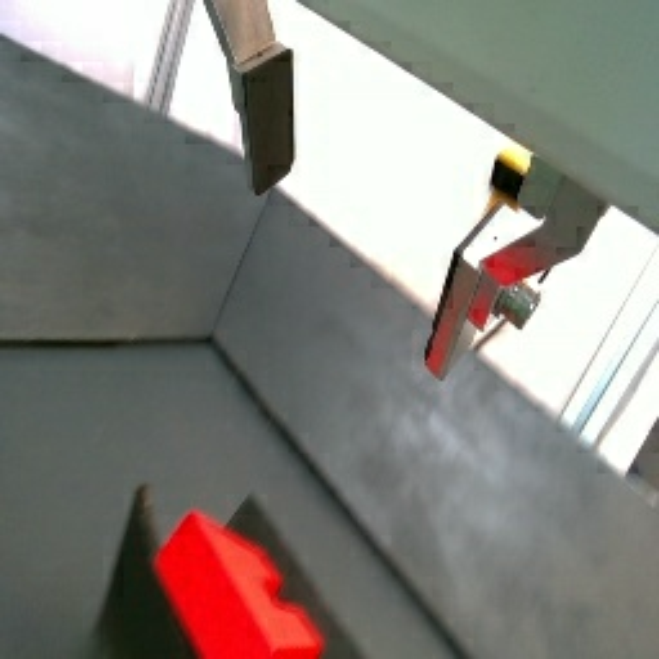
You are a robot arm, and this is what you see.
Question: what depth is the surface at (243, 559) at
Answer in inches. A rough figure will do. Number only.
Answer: 8

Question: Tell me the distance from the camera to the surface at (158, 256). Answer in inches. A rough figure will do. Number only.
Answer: 18

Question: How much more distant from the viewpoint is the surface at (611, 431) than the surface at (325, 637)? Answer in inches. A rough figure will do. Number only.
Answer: 7

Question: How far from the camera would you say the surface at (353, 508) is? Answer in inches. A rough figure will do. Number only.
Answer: 15

